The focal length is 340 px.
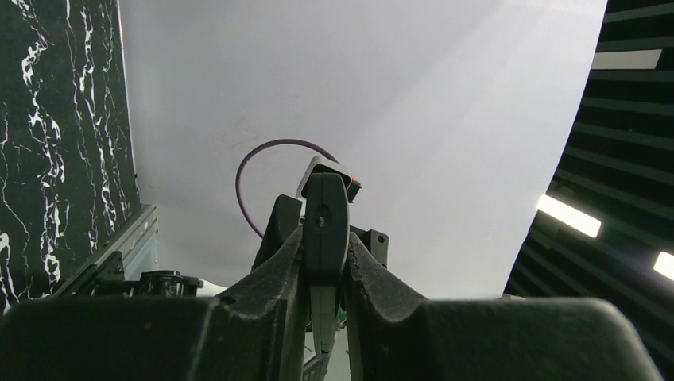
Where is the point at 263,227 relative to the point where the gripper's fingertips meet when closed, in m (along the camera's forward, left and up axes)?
(0.668, 0.158, -0.062)

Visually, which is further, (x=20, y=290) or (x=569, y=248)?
(x=569, y=248)

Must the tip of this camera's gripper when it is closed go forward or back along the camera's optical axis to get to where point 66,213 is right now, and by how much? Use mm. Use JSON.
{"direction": "forward", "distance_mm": 296}

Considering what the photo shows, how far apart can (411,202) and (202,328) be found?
829 millimetres

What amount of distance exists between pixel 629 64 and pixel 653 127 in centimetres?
40.0

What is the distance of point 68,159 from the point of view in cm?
44.6

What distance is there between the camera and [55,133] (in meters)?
0.415

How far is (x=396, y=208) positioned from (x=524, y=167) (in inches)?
12.77

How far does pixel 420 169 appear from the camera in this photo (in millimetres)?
802

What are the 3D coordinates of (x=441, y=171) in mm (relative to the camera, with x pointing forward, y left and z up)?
(810, -261, 52)

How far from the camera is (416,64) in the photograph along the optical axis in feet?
2.328

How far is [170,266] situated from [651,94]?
2.563 meters

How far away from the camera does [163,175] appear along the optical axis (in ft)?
2.434

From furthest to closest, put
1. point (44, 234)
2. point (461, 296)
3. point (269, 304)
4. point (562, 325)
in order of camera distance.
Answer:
1. point (461, 296)
2. point (44, 234)
3. point (269, 304)
4. point (562, 325)

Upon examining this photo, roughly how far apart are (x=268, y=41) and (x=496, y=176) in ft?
1.983

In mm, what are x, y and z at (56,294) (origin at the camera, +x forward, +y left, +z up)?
(428, 347, -127)

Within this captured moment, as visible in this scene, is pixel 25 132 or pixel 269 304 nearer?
pixel 269 304

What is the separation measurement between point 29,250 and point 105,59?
31.3 cm

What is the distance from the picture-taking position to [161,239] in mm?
800

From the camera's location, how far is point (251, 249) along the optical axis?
83.7 centimetres

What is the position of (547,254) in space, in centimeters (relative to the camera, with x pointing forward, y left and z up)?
(235.3, -149.6, -41.9)

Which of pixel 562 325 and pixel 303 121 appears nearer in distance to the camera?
pixel 562 325

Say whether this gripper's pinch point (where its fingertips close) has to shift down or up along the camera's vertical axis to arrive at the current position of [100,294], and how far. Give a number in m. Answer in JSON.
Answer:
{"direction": "down", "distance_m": 0.130}

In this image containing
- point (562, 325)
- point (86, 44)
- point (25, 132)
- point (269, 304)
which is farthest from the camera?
point (86, 44)

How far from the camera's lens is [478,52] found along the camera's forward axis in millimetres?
710

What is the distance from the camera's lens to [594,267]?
209.0cm

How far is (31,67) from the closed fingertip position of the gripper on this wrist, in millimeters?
424
